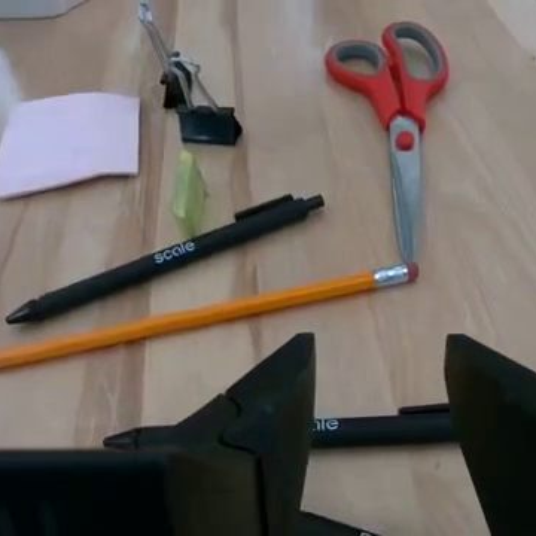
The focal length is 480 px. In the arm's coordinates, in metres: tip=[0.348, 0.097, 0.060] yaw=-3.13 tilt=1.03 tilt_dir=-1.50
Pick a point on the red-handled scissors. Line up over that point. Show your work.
Red-handled scissors: pixel (399, 93)
Spot straight below the gripper: (383, 445)
Offset right in the picture ≈ 0.022 m
Offset up in the picture ≈ 0.206 m
Picture right, in the arm's axes = (cos(yaw), sin(yaw)) = (cos(-3.13), sin(-3.13)) = (-1.000, -0.012)
Picture up, in the arm's axes = (-sin(yaw), cos(yaw)) = (0.012, -1.000)
Move = offset right × picture right + offset up × picture up = 0.022 × (-1.000, -0.012) + 0.206 × (0.012, -1.000) = (-0.020, -0.206) m
Target = tip + move = (0.348, 0.097) + (-0.020, -0.206) = (0.328, -0.109) m
Length of the move = √((-0.020)² + (-0.206)²) = 0.207 m
Already lined up (within 0.02 m)? 0.207 ≥ 0.02, so no
